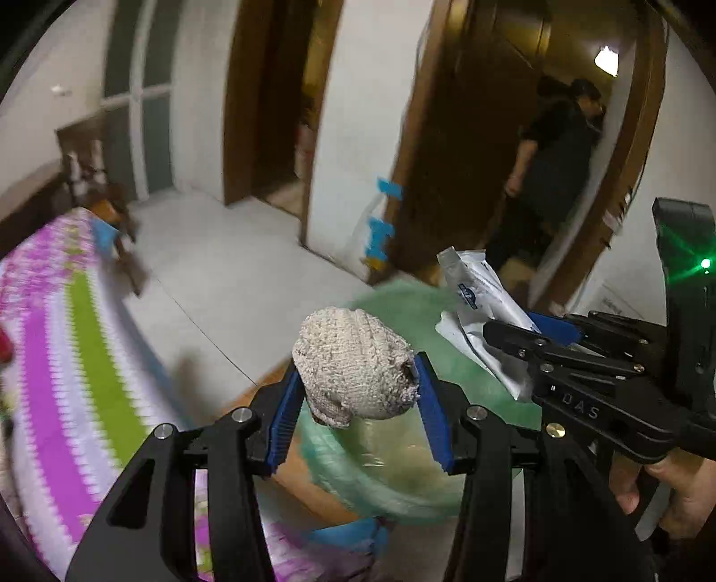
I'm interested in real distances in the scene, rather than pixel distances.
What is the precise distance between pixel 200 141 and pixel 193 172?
0.33 metres

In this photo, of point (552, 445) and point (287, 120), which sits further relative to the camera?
point (287, 120)

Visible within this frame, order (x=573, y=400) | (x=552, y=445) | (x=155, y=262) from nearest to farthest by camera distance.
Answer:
(x=552, y=445), (x=573, y=400), (x=155, y=262)

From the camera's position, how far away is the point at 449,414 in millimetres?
76

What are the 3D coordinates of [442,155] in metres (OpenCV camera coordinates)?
(0.381, -0.656, 1.113)

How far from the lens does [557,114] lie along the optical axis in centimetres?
70.9

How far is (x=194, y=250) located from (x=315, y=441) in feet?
5.17

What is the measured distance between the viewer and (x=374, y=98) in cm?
91.0

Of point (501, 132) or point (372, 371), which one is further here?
point (501, 132)

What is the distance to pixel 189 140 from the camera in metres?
1.66

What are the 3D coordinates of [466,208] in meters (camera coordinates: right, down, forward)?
(0.510, -0.428, 1.208)

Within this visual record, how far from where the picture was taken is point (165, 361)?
0.86 m

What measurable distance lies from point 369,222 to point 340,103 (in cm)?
58.1

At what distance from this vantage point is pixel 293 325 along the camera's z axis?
3.763 ft

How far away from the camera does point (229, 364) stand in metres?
0.94

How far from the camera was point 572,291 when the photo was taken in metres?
0.88

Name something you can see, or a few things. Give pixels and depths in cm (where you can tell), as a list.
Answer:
- green bag (402,475)
- crumpled grey-white cloth ball (353,367): 9.2 cm
- wrapper (479,305): 15.7 cm

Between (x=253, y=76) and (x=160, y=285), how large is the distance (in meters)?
1.47
